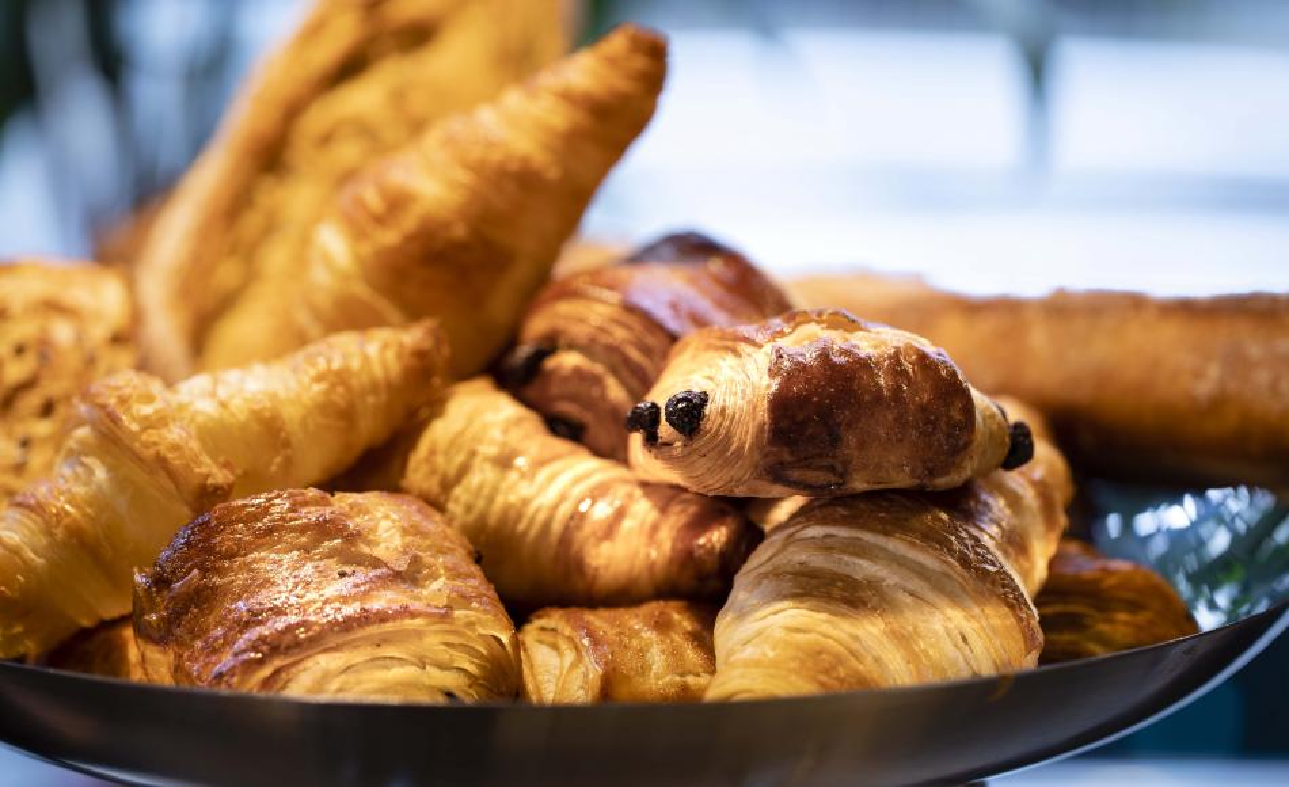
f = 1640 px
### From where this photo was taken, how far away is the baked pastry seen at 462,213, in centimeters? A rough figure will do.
Its depth is about 37 cm.

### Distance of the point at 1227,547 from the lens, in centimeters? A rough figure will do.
36 cm, roughly.

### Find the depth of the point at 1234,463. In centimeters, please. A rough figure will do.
Depth: 40 cm.

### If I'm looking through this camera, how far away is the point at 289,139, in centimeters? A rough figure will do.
Roughly 44 cm from the viewpoint.

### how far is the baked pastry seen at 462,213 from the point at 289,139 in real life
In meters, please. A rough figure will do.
It's about 0.09 m.

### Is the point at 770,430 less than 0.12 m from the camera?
no

